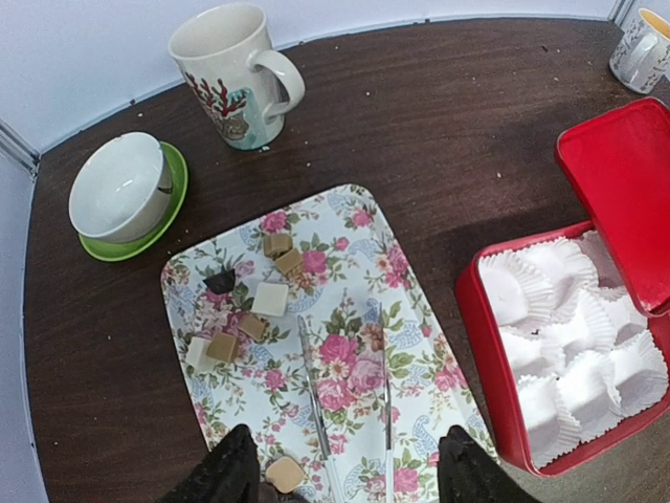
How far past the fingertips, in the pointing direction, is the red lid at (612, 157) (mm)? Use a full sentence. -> The fingertips would draw even with the red lid at (612, 157) after a forward move of 213 millimetres.
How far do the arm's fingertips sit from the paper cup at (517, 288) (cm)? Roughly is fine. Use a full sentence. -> The paper cup at (517, 288) is located 25 centimetres from the end effector's fingertips.
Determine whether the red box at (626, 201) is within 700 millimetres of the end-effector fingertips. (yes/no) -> yes
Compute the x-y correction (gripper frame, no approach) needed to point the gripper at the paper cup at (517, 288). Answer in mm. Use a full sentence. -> To center the paper cup at (517, 288) on the tool axis, the gripper moves 153 millimetres right and 55 millimetres down.
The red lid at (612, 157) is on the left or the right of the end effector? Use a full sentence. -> The side of the gripper that the red lid at (612, 157) is on is the right.
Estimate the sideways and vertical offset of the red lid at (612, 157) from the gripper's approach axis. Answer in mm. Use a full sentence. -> The alignment correction needed for the red lid at (612, 157) in gripper coordinates is 249 millimetres right and 70 millimetres up.
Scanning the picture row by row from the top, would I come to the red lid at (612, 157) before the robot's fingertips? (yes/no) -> Yes.
